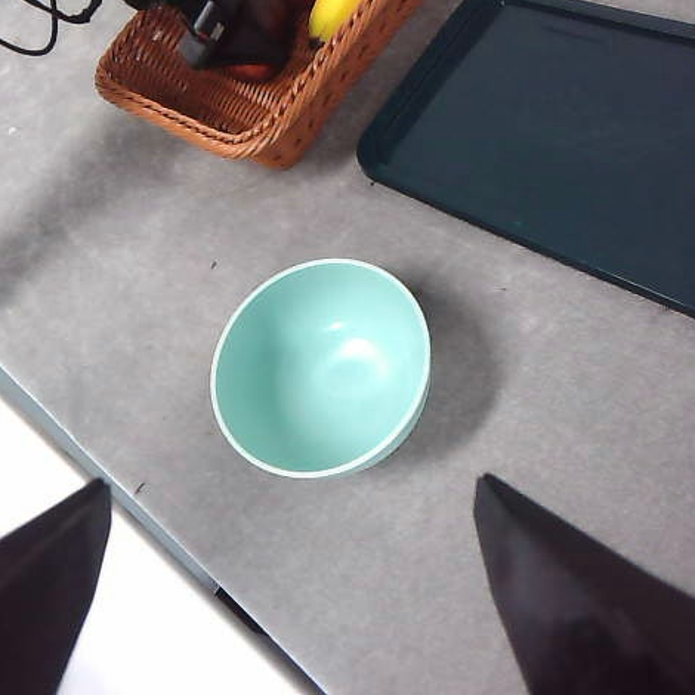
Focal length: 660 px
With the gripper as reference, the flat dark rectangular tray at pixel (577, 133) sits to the right.
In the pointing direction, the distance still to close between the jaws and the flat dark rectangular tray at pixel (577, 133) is 30.4 centimetres.
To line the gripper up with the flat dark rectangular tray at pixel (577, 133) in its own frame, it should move 16.6 centimetres to the right and 4.2 centimetres up.
